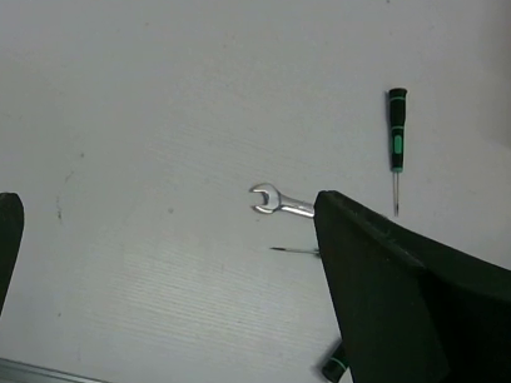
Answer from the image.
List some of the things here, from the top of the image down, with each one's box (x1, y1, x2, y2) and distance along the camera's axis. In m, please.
- black and green screwdriver: [387, 88, 407, 217], 0.541 m
- silver wrench: [250, 183, 314, 219], 0.463 m

